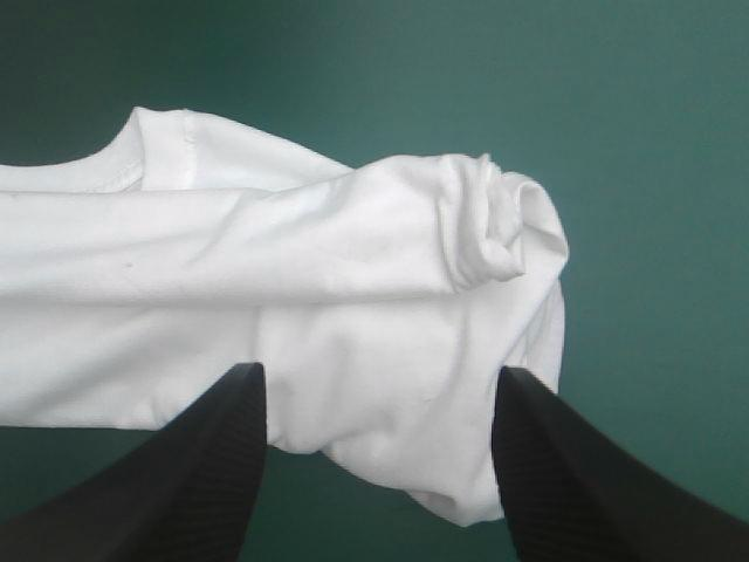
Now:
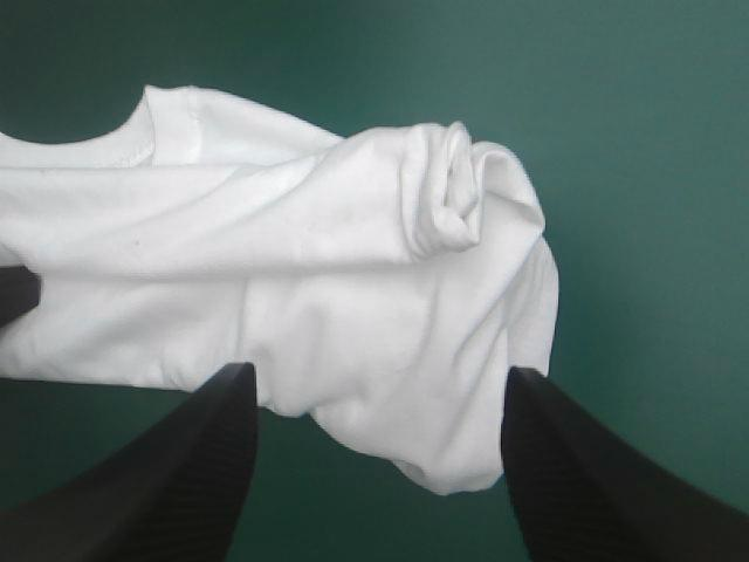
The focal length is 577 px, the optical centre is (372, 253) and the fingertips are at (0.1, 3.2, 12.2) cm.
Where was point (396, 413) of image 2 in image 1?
[426, 443]
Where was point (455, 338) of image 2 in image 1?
[488, 366]
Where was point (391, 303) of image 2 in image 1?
[419, 331]
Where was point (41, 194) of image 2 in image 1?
[12, 219]
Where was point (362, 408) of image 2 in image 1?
[387, 439]
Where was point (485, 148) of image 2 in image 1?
[516, 178]
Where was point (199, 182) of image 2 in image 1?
[202, 206]
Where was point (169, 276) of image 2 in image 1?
[168, 303]
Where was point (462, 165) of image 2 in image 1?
[502, 196]
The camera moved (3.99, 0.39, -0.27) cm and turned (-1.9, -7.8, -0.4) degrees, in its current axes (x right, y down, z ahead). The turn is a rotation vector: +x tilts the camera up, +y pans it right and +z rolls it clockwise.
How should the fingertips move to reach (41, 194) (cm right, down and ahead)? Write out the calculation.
Match in image 1: (12, 219)
Lens distortion: small
Corrected for the turn = (12, 219) rotated by (1.9, 7.8, 0.4) degrees = (113, 201)
Shift in x = 113 − 41 = 72 px
Pixels from centre = 113 − 372 = -259 px
Depth = (focal length × move right − pixels from centre × move ahead) / shift = (577 × 3.99 − (-259) × (-0.27)) / 72 = (2302.23 − 69.93) / 72 = 2232.3 / 72 = 31.0 cm
Right of the camera ≈ -17.6 cm
Down from the camera ≈ -3.1 cm
From the fingertips = (right, down, depth) − fingertips = (-17.6, -3.1, 31.0) − (0.1, 3.2, 12.2) = (-17.7, -6.3, 18.8) cm
Between the fingers? no
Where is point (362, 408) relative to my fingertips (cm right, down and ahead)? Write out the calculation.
Match in image 1: (387, 439)
Lens distortion: small
Corrected for the turn = (387, 439) rotated by (1.9, 7.8, 0.4) degrees = (465, 421)
Shift in x = 465 − 362 = 103 px
Pixels from centre = 465 − 372 = 93 px
Depth = (focal length × move right − pixels from centre × move ahead) / shift = (577 × 3.99 − 93 × (-0.27)) / 103 = (2302.23 − (-25.11)) / 103 = 2327.34 / 103 = 22.6 cm
Right of the camera = (x − centre x) × depth / focal length = (362 − 372) × 22.6 / 577 = -0.4 cm
Down from the camera = (y − centre y) × depth / focal length = (408 − 253) × 22.6 / 577 = 6.1 cm
From the fingertips = (right, down, depth) − fingertips = (-0.4, 6.1, 22.6) − (0.1, 3.2, 12.2) = (-0.5, 2.9, 10.4) cm
Between the fingers? no
